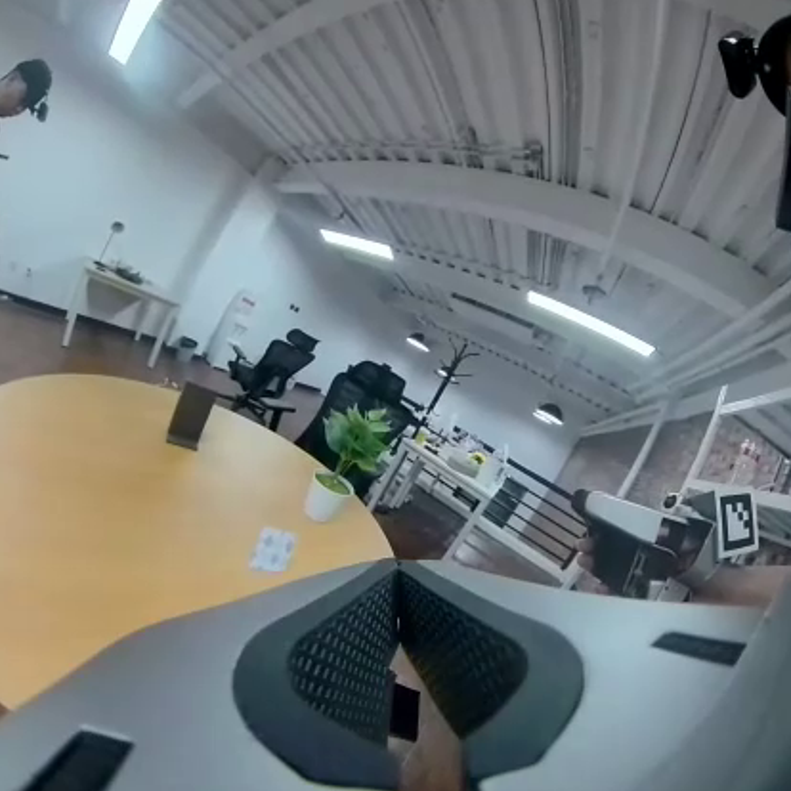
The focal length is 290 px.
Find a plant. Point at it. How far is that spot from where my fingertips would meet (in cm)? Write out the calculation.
Where the fingertips would meet: at (418, 543), depth ≈ 11.0 cm
Plant: at (356, 434), depth ≈ 66.1 cm
Ahead = object depth − fingertip depth = 66.1 − 11.0 = 55.1 cm
Right of the fingertips ≈ -10.7 cm
Down from the fingertips ≈ 0.1 cm
Distance = √(ahead² + right² + down²) = √(55.1² + (-10.7)² + 0.1²) = 56.1 cm
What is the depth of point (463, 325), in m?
5.059
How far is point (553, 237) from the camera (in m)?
2.330
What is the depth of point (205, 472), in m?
0.586
